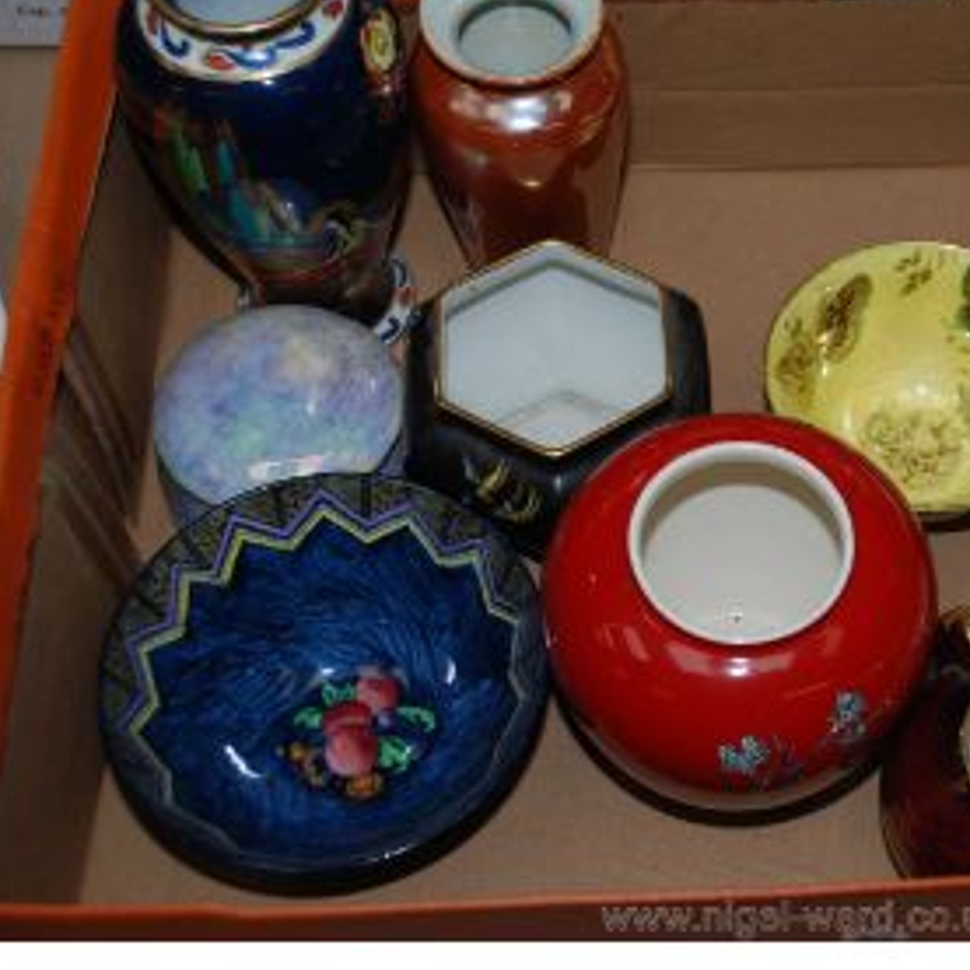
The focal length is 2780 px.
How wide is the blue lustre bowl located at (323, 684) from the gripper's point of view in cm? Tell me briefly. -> Approximately 13.3 cm.
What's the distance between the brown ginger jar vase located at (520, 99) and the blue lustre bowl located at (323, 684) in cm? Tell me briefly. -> Approximately 20.7 cm.
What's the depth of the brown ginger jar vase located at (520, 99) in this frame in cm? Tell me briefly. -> About 89.7 cm from the camera.
